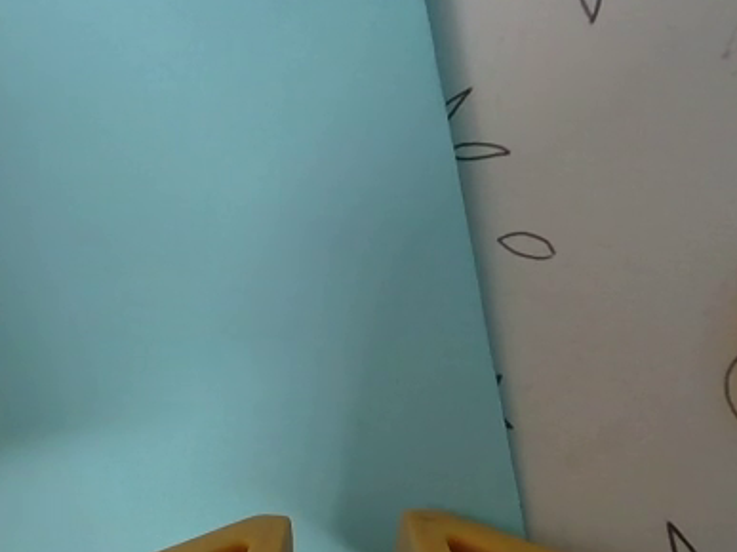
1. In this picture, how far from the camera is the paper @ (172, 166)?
About 4.1 in.
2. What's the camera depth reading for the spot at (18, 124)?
The camera is 4.8 in from the spot at (18, 124).
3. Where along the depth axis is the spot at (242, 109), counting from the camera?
3.7 in from the camera.
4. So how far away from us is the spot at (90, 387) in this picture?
Its depth is about 4.8 in.
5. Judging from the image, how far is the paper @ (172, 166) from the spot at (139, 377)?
Around 1.3 in, point to point.
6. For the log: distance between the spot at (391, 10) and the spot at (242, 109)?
Straight line: 0.9 in.
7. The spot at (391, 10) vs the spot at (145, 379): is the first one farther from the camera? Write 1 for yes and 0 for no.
0
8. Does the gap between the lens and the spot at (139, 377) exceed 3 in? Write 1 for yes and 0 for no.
1
